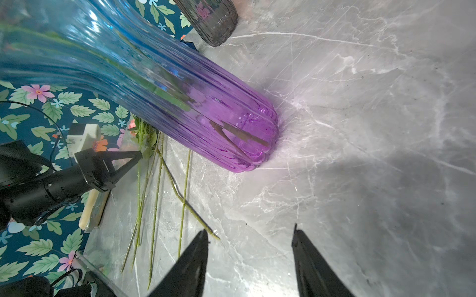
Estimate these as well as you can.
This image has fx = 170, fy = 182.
**Question:** Trimming the image from the bottom edge upward, which of the thin green stem located at (187,175) or the vase located at (88,44) stays visible longer?
**Answer:** the vase

**Question:** If you crop this photo a little at a time from the bottom edge, which of the thin green stem located at (187,175) or the vase located at (88,44) gets cut off first?
**Answer:** the thin green stem

